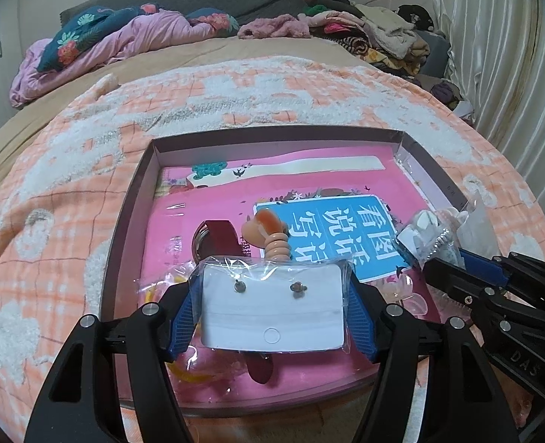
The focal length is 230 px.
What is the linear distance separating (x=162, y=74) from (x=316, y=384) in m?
0.701

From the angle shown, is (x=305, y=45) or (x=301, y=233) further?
(x=305, y=45)

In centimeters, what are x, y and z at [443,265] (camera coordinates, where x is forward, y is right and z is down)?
(11.0, 10.2, 2.8)

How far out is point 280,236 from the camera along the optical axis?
0.527ft

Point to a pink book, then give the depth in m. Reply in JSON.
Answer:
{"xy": [309, 179], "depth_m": 0.226}

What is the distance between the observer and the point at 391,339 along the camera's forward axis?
0.207 feet

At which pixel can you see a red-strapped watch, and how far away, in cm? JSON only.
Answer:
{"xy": [217, 233], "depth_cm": 14.3}

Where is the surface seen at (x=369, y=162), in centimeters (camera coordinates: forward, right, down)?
(25.4, 11.7, -6.9)

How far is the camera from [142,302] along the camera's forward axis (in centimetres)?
13.7

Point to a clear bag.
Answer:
(272, 306)

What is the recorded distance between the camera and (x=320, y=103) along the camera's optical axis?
0.365 meters

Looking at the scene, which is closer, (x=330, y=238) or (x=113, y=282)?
(x=113, y=282)

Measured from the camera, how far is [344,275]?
0.335 feet

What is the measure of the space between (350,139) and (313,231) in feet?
0.445

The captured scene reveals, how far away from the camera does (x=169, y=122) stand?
0.292m

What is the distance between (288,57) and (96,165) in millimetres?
577

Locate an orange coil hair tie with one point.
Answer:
[272, 235]

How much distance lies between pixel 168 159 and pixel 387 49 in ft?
5.474

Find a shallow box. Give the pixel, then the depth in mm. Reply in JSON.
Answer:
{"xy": [272, 134], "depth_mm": 230}

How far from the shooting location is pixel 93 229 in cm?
16.9

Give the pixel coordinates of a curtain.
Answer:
[516,80]

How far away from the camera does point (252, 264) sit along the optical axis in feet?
0.342

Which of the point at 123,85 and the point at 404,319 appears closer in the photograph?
the point at 404,319
